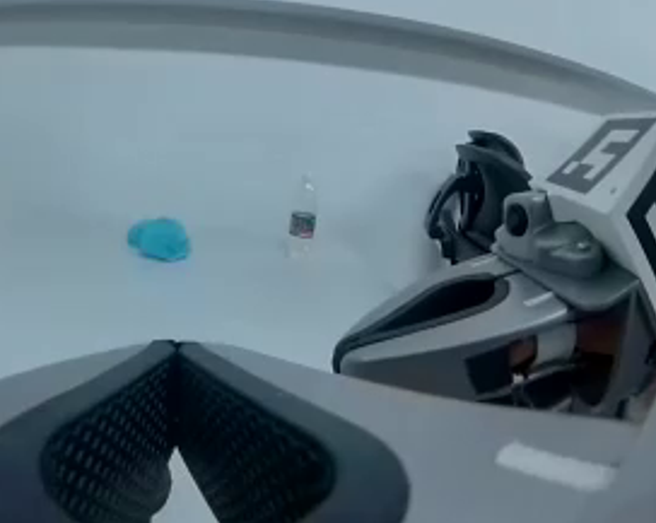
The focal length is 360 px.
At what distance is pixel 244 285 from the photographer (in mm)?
785

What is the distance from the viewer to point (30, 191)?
970 mm

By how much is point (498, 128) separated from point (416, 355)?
4.934 feet

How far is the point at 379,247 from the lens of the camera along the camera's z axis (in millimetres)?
1420

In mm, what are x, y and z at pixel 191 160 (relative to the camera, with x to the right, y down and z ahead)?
(-432, -328, 1110)

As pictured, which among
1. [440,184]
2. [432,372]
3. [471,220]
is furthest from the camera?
[440,184]

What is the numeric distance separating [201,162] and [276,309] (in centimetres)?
65.6

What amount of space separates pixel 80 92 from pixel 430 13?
1205 millimetres

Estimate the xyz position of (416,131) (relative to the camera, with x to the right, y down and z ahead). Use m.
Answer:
(0.332, -0.446, 1.321)

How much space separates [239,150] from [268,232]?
0.953 feet

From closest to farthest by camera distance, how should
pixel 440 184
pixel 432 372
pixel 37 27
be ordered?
pixel 432 372, pixel 37 27, pixel 440 184

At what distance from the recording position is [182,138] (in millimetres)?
1076

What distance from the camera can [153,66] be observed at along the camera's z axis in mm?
967

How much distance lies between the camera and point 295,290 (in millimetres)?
815

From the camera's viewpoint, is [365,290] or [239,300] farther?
[365,290]

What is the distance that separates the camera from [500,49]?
1.289 metres

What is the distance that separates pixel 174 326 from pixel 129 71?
90.2cm

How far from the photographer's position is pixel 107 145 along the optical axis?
39.57 inches

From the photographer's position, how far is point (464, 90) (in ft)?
4.375

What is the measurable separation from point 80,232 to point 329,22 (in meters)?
1.054

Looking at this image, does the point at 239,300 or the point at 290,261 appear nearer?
the point at 239,300

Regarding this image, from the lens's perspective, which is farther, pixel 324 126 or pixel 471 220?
pixel 324 126

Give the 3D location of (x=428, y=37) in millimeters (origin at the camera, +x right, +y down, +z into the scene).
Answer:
(412, -763, 1224)
